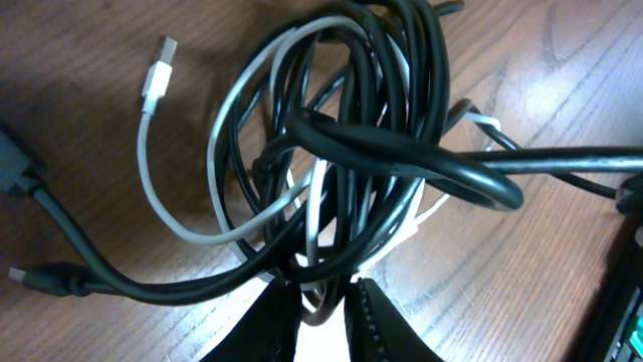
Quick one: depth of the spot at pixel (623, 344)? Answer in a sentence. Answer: Relative to the camera, the spot at pixel (623, 344) sits at a depth of 25.2 cm.
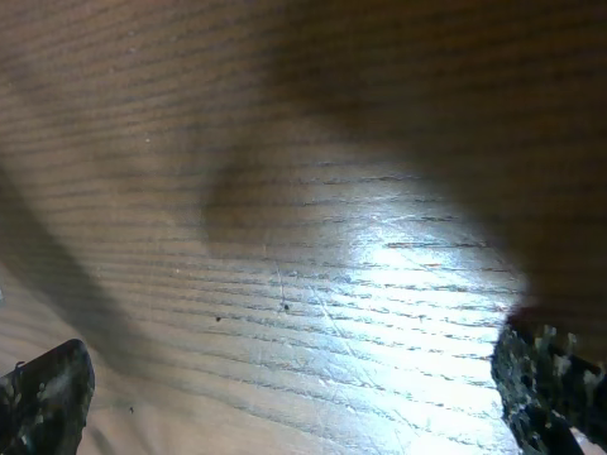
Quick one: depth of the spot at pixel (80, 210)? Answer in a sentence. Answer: Relative to the camera, the spot at pixel (80, 210) sits at a depth of 13.5 cm.
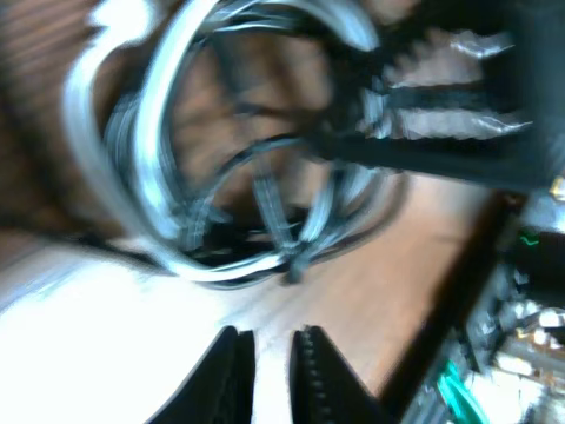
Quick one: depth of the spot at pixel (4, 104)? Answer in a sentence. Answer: Relative to the camera, the spot at pixel (4, 104) sits at a depth of 11.0 cm.
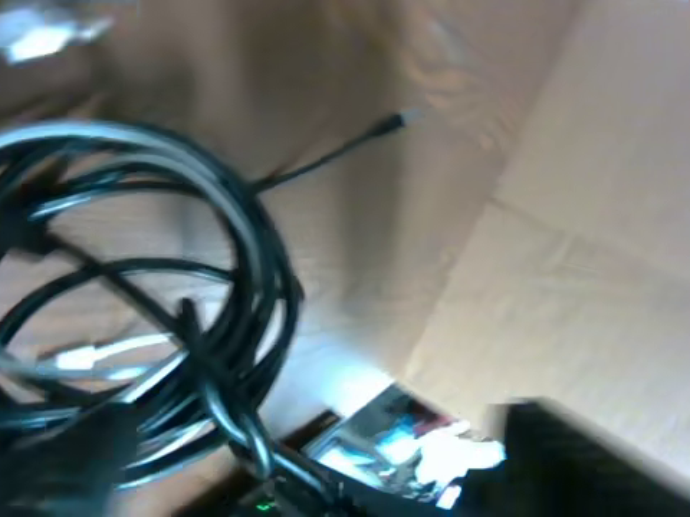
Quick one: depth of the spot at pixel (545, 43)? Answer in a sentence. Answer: Relative to the camera, the spot at pixel (545, 43) sits at a depth of 68.5 cm.
